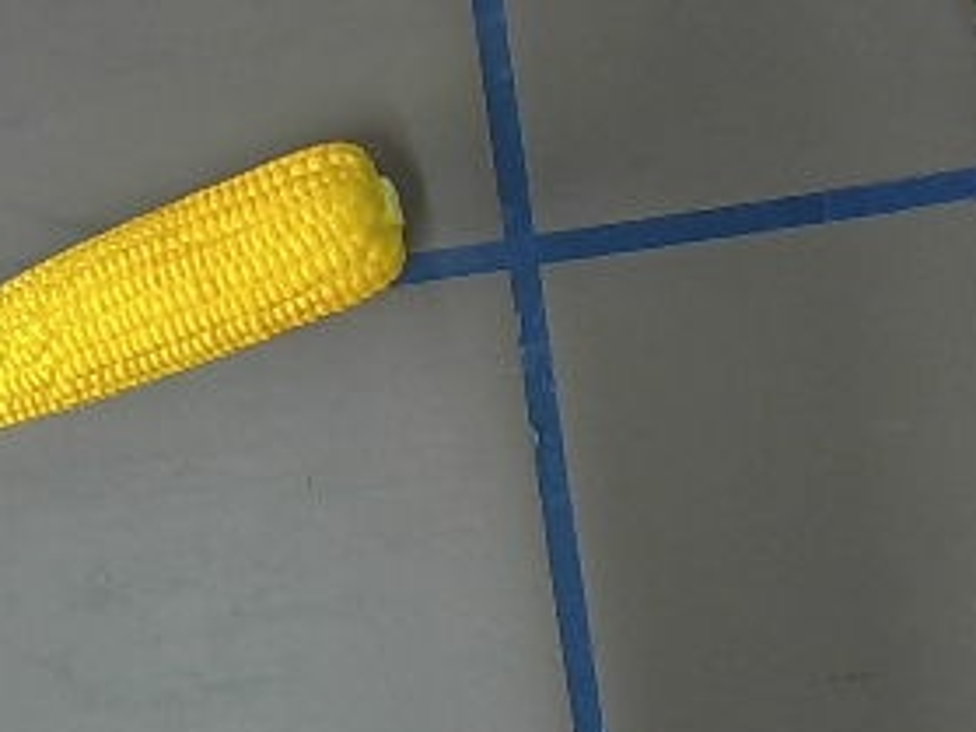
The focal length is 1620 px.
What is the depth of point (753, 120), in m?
0.517
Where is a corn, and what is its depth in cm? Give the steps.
Pixel: (281, 246)
Edge pixels: (98, 239), (155, 379)
Size in pixels = √((155 - 98)² + (379 - 239)²) = 151 px
Actual size ≈ 4.6 cm
Depth = focal length · actual size / size in pixels = 1620 · 4.6 / 151 = 49.4 cm
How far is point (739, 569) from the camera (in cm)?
52.5
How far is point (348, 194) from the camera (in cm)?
48.2
